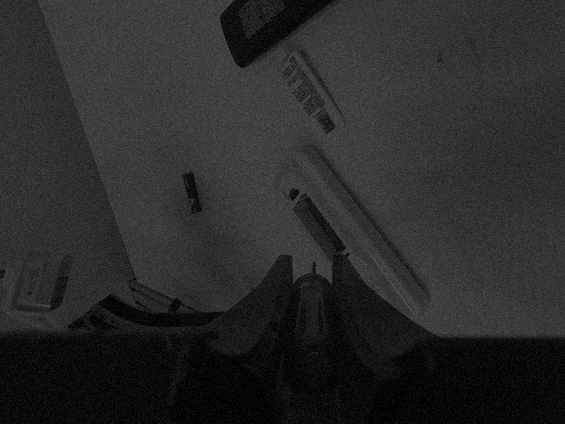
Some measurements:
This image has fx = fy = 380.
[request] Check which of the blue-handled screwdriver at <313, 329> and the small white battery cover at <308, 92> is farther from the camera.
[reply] small white battery cover
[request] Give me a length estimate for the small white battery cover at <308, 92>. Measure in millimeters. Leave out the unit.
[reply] 58
